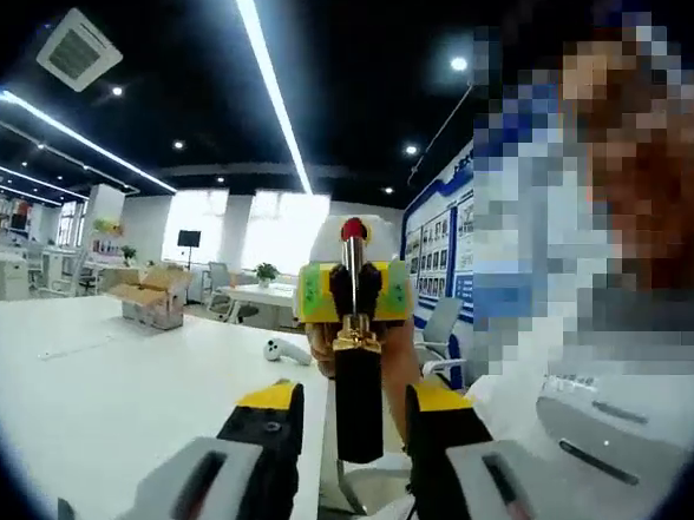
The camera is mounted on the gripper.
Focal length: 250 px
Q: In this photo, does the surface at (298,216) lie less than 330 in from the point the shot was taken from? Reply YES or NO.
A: YES
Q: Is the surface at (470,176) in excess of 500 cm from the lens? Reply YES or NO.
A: NO
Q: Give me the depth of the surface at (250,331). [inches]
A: It's roughly 33.3 in from the lens.
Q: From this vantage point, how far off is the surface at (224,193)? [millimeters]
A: Maybe 5215 mm.
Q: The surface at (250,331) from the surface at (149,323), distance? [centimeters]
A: About 38.8 cm apart.
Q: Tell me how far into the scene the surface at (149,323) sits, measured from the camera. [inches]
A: Depth: 24.6 in.
